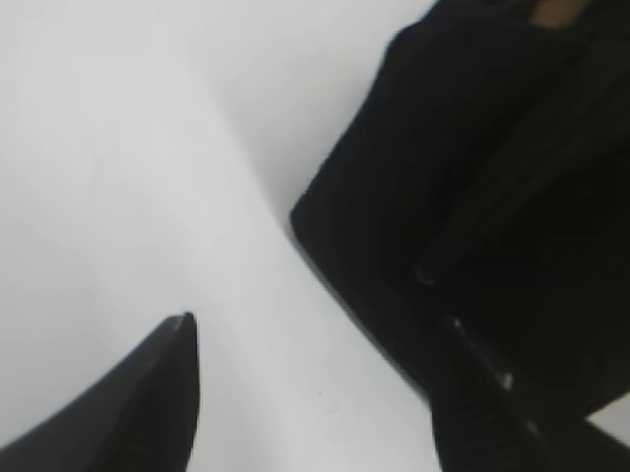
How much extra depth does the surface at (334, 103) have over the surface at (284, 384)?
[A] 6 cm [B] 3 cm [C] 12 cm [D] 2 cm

[A] 6 cm

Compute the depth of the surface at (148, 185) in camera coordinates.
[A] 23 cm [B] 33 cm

[B] 33 cm

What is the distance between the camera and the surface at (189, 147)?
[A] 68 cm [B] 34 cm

[B] 34 cm

